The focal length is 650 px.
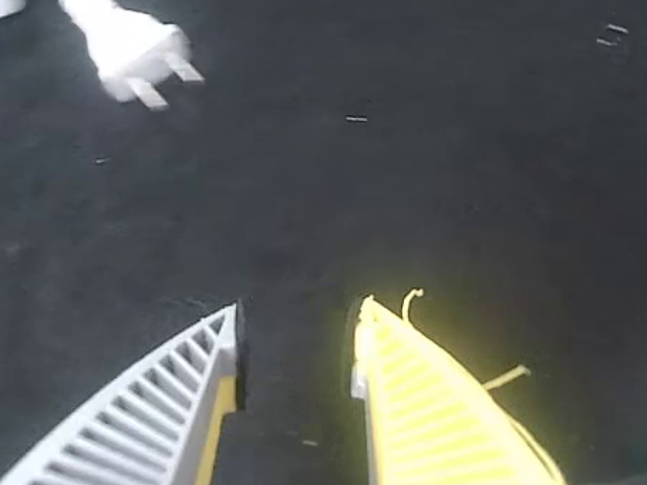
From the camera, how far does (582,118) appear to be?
0.202m

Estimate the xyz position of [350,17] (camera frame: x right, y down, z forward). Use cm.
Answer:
(0.9, -7.4, 21.3)

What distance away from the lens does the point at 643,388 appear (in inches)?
6.81

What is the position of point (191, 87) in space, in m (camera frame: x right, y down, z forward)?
(-0.041, -0.048, 0.200)

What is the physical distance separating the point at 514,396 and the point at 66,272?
0.408 ft

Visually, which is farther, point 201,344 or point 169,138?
point 169,138

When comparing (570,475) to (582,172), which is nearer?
(570,475)

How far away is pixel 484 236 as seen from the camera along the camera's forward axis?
18.6 centimetres

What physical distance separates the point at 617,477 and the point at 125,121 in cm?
16.6

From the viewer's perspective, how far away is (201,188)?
18.8 centimetres

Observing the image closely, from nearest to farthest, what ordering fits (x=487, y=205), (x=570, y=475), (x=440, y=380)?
(x=440, y=380) → (x=570, y=475) → (x=487, y=205)

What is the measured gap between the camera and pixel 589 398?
171 mm

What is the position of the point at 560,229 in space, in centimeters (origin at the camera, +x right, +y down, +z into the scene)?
(6.8, -0.4, 18.8)

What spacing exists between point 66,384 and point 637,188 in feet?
0.557

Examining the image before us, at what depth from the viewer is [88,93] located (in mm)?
197

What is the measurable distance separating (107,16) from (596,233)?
16.0 cm

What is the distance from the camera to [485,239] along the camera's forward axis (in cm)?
18.6

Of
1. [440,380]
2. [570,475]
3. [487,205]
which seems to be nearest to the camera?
[440,380]

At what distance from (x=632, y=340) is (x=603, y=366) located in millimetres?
11

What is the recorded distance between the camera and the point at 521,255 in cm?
18.5

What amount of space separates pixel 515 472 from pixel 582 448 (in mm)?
91

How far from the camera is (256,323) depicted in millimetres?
174

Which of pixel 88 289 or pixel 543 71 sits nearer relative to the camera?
pixel 88 289
